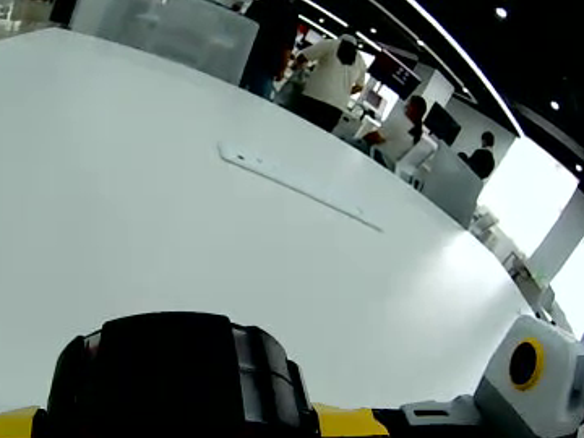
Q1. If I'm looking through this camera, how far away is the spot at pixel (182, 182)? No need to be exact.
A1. 32 centimeters

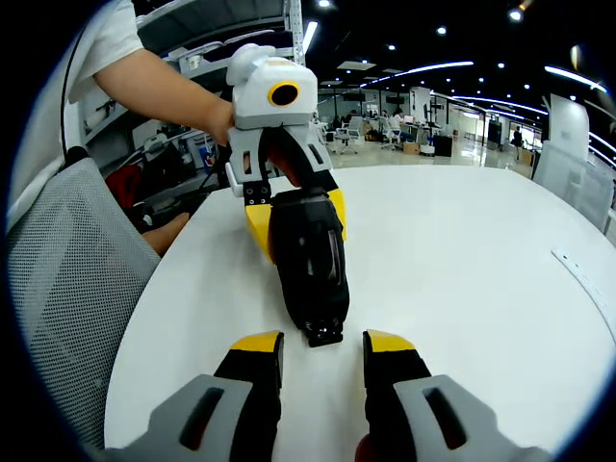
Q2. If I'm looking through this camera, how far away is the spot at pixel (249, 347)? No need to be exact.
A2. 9 centimeters

